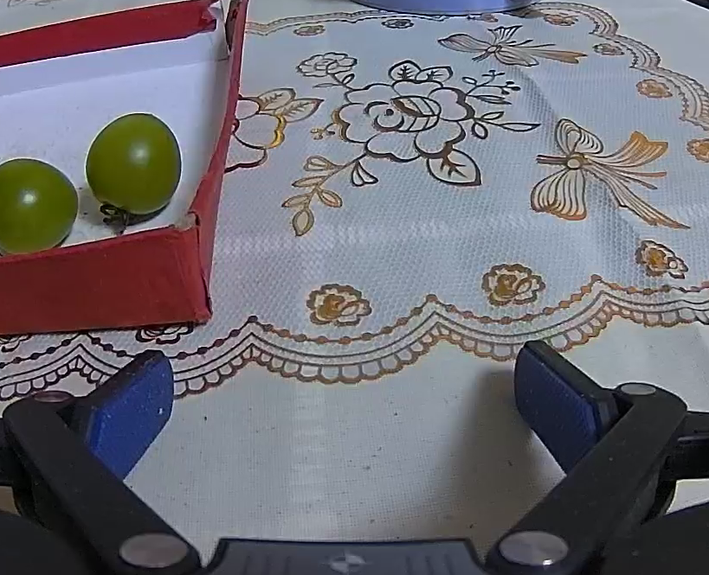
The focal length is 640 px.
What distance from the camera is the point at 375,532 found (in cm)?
13.5

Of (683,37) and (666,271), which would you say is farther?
(683,37)

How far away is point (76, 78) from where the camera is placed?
0.301 metres

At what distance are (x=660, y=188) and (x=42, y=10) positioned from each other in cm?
44.4

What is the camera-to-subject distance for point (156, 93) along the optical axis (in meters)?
0.286

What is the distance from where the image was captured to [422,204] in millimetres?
219

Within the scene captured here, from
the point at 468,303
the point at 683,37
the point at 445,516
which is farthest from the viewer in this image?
the point at 683,37

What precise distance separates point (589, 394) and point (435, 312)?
0.267 ft

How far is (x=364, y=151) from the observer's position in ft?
0.807

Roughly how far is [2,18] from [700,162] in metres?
0.486

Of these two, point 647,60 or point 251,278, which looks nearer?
point 251,278

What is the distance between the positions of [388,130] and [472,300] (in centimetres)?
10.1

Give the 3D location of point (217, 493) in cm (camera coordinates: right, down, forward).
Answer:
(-3.1, 4.8, 14.3)

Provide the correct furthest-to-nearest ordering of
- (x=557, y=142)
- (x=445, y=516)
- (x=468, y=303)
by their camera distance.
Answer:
(x=557, y=142) > (x=468, y=303) > (x=445, y=516)

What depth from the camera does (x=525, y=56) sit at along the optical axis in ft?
0.990

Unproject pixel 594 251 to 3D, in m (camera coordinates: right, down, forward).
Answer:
(0.076, -0.010, 0.196)

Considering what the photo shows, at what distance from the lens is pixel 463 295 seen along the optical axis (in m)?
0.187

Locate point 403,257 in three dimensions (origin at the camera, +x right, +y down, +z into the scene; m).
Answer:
(0.015, -0.009, 0.200)

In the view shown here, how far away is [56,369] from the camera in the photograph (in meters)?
0.172

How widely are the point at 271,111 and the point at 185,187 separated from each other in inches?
2.60

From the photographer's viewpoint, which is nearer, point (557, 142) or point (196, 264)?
point (196, 264)

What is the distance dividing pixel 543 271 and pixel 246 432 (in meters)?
0.099

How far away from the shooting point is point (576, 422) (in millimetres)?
104
